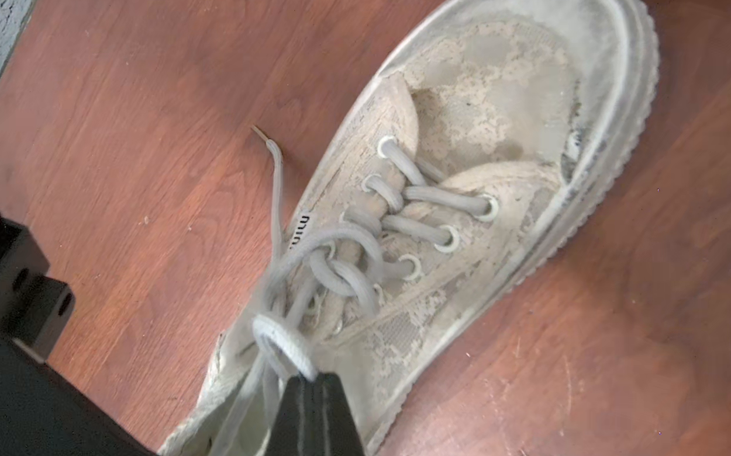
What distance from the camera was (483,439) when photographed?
182 millimetres

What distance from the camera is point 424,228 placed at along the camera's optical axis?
0.137 metres

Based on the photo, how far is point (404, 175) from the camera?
143 millimetres

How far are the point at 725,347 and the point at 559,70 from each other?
0.104 metres

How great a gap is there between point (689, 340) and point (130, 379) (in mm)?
302

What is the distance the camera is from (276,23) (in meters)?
0.230

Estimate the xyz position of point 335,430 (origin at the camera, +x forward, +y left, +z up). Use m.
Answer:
(0.079, 0.006, -0.035)

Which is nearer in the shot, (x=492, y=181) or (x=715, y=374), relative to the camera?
(x=492, y=181)

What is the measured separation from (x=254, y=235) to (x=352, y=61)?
0.110 m

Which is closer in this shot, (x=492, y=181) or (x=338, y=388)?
(x=338, y=388)

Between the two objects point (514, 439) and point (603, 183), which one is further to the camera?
point (514, 439)

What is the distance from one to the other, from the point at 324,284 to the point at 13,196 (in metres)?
0.402

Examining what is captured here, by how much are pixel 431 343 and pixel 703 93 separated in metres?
0.130

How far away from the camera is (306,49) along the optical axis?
0.722 ft

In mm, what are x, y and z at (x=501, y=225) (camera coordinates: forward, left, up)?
(135, -43, 2)

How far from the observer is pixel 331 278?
0.433 ft

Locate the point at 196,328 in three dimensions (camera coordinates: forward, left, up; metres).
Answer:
(0.246, 0.108, -0.058)

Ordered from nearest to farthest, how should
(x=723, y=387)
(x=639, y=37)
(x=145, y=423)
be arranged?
1. (x=639, y=37)
2. (x=723, y=387)
3. (x=145, y=423)

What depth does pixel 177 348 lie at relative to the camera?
0.826 ft

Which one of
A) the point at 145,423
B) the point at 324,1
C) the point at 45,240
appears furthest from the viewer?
the point at 45,240

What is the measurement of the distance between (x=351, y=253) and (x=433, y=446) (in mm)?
101

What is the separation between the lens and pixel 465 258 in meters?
0.137

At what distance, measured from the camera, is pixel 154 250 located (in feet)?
0.868
